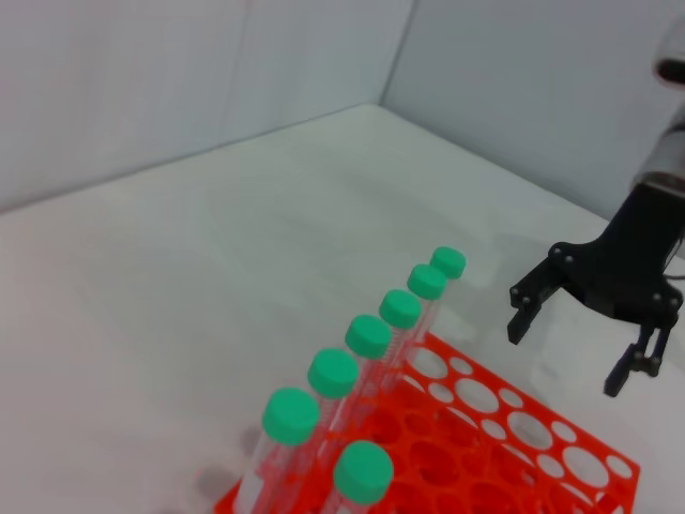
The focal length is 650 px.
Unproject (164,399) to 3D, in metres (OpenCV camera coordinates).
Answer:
(-0.101, 0.083, 0.389)

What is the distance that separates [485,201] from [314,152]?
0.721 ft

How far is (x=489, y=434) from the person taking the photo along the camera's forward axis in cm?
39.3

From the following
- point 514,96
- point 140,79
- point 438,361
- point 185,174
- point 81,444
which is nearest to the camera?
point 81,444

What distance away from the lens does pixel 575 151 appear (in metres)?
0.88

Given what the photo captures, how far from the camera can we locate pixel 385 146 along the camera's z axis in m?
0.85

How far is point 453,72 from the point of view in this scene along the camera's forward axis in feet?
2.99

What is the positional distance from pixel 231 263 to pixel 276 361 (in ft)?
0.36

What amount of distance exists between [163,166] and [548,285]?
0.36m

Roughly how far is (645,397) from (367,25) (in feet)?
1.72

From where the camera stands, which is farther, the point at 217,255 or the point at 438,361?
the point at 217,255

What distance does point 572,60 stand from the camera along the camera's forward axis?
2.751ft

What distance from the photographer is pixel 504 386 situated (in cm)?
42.2

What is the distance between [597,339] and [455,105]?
0.44 m

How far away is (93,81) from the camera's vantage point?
0.48 metres

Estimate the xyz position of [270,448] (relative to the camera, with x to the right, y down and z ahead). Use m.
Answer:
(-0.026, 0.075, 0.259)

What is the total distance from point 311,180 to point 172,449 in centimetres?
38.6

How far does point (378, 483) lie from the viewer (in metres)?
0.24

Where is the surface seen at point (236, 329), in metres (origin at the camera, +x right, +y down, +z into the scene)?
(-0.070, 0.049, 0.460)

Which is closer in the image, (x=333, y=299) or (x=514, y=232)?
(x=333, y=299)

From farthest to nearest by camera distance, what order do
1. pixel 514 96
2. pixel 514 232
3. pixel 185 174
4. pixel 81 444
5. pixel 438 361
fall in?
pixel 514 96 → pixel 514 232 → pixel 185 174 → pixel 438 361 → pixel 81 444

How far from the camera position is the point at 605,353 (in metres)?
0.60
